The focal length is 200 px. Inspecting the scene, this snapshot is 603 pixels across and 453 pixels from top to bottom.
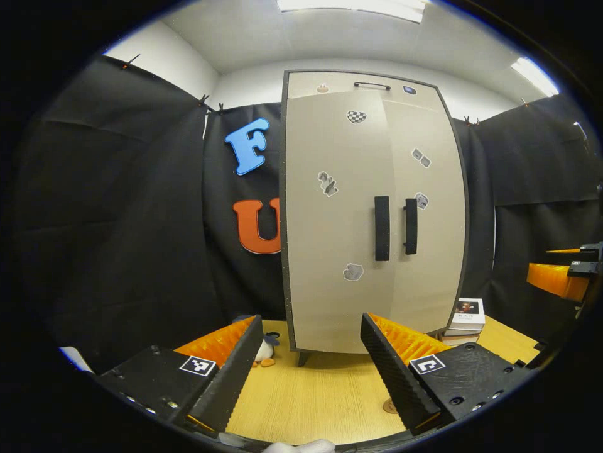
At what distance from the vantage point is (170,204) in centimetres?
72.5

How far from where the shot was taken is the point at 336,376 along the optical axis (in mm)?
445

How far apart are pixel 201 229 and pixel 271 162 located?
20.33 inches

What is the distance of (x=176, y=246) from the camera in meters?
0.75

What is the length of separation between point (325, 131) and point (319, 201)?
18.8 cm

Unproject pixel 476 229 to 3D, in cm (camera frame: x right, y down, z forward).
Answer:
(97.8, 1.3, 81.1)

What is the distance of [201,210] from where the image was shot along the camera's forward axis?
91.8cm

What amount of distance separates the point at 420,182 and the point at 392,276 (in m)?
0.26

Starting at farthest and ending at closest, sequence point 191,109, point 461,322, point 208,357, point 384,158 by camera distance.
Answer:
point 191,109 > point 461,322 > point 384,158 > point 208,357

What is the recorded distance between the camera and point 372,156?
40.0cm

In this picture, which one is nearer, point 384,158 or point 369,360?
point 384,158

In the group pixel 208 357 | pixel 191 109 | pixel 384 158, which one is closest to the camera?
pixel 208 357

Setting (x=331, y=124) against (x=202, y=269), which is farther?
(x=202, y=269)

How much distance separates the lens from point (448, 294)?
0.42 metres

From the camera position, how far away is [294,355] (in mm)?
580

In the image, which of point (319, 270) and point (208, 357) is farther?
point (319, 270)

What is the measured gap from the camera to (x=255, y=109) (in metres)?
0.94

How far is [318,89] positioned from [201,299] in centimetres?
107.9

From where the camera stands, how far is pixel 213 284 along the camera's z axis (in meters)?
1.01

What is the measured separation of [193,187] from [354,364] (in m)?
1.07

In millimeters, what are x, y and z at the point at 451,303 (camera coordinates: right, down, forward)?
(437, 256, 425)

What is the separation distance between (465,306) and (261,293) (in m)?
0.99

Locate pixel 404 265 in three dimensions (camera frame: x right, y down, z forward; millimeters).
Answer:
(241, 103, 420)
